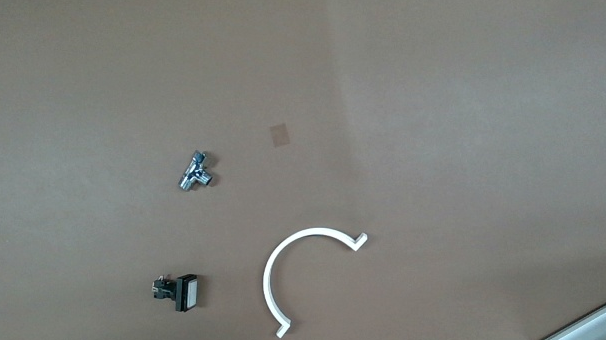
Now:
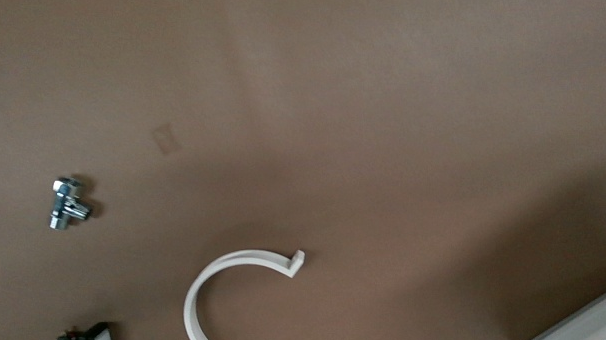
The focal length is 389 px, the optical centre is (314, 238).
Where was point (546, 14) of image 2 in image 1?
[558, 85]
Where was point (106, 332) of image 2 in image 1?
[195, 281]
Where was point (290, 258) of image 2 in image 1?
[355, 239]
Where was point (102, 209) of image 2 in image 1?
[218, 180]
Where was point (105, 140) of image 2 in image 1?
[236, 129]
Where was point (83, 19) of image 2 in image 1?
[243, 48]
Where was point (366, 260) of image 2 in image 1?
[414, 249]
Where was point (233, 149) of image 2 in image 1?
[327, 148]
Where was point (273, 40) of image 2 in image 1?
[369, 78]
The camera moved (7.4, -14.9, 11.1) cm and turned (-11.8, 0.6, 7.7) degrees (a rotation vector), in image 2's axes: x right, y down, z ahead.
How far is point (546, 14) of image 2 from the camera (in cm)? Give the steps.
Match in image 1: (558, 85)
Lens distortion: small
Corrected for the turn = (558, 85) rotated by (11.8, -0.6, -7.7) degrees = (551, -52)
Parallax in y = -52 - 14 = -66 px
Pixels from centre = -52 - 238 = -290 px
Depth = (focal length * move down - pixels from centre * move ahead) / parallax = (389 * (-14.9) - (-290) * 11.1) / (-66) = (-5796.1 - (-3219)) / (-66) = -2577.1 / (-66) = 39.0 cm
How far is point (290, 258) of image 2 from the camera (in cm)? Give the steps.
Match in image 1: (355, 239)
Lens distortion: small
Corrected for the turn = (355, 239) rotated by (11.8, -0.6, -7.7) degrees = (346, 153)
Parallax in y = 153 - 258 = -105 px
Pixels from centre = 153 - 238 = -85 px
Depth = (focal length * move down - pixels from centre * move ahead) / parallax = (389 * (-14.9) - (-85) * 11.1) / (-105) = (-5796.1 - (-943.5)) / (-105) = -4852.6 / (-105) = 46.2 cm
